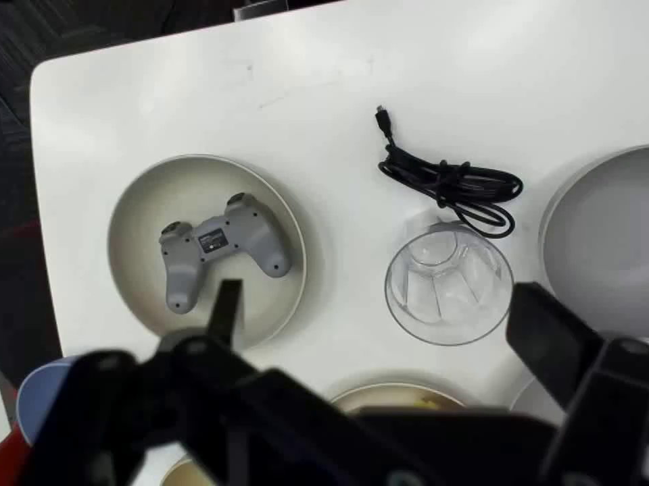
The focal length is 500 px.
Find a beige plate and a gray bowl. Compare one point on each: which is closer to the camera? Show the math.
Beige plate: pixel (183, 190), depth ≈ 54.8 cm
Gray bowl: pixel (627, 231), depth ≈ 47.4 cm
Depths: 47.4 < 54.8
Closer: gray bowl
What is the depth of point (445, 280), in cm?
52.8
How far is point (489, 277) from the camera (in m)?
0.519
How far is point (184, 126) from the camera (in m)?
0.539
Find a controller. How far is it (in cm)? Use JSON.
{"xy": [243, 230], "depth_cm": 50.5}
